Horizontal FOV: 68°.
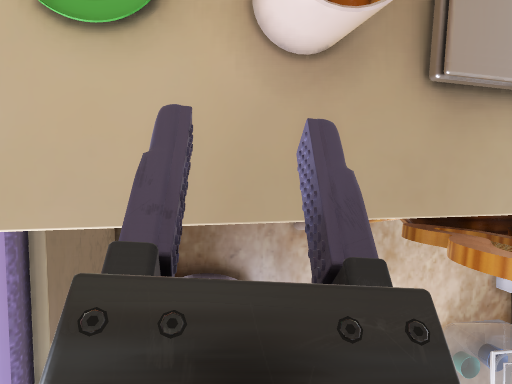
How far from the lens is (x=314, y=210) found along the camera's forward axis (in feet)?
0.344

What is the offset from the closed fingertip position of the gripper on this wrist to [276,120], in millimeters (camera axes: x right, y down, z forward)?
(18, -32, 150)

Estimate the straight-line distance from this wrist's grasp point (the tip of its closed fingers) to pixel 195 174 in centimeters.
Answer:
14.8

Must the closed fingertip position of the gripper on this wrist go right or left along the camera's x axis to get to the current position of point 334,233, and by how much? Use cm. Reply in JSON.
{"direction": "right", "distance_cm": 2.3}

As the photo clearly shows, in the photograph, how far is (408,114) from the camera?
29.6 cm

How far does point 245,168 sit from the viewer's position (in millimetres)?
277

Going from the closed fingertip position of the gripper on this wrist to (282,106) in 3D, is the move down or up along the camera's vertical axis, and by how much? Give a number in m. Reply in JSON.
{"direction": "up", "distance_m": 0.042}

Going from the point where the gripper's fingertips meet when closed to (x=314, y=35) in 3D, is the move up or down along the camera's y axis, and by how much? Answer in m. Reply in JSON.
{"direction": "up", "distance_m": 0.077}

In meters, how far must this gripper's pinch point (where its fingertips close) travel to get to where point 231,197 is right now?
0.150

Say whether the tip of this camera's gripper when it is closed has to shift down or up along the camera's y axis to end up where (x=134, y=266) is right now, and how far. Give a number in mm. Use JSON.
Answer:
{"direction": "down", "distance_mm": 36}

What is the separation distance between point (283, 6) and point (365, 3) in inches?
2.42

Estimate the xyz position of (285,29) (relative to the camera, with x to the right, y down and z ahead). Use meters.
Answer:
(0.019, -0.105, 0.243)

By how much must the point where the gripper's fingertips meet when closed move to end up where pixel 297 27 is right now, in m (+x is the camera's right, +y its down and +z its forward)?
(0.028, -0.080, 0.103)

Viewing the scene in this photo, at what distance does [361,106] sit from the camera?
0.948ft

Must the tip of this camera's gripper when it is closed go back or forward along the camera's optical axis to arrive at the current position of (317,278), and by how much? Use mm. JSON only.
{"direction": "back", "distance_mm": 29}

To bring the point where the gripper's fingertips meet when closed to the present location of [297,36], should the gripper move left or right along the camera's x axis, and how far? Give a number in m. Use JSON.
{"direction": "right", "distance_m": 0.030}

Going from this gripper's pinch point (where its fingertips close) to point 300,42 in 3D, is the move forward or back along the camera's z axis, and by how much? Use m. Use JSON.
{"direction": "forward", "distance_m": 0.125}

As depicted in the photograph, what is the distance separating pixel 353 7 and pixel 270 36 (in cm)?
8.6

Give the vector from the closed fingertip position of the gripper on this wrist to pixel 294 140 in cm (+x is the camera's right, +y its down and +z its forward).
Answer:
(3.2, -1.8, 15.3)
